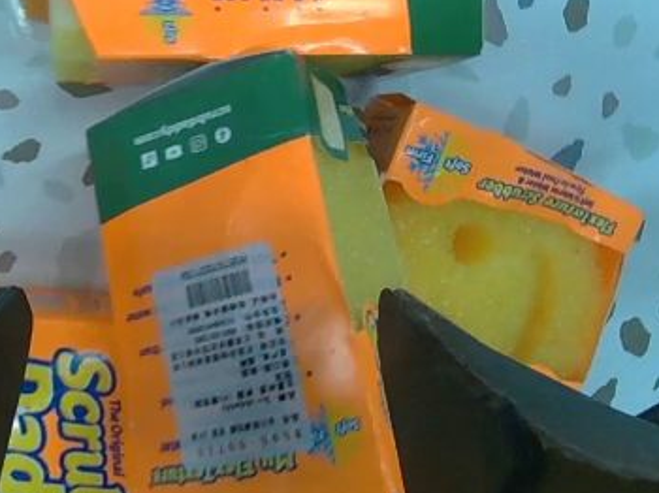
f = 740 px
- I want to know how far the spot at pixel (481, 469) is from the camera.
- Roughly 9.4 cm from the viewpoint.
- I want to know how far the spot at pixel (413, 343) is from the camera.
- Roughly 12.4 cm from the viewpoint.
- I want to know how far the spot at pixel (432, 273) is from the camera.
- Roughly 26.2 cm from the viewpoint.
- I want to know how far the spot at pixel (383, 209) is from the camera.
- Roughly 21.9 cm from the viewpoint.
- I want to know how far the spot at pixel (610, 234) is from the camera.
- Roughly 28.1 cm from the viewpoint.
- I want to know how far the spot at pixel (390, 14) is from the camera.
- Roughly 20.5 cm from the viewpoint.
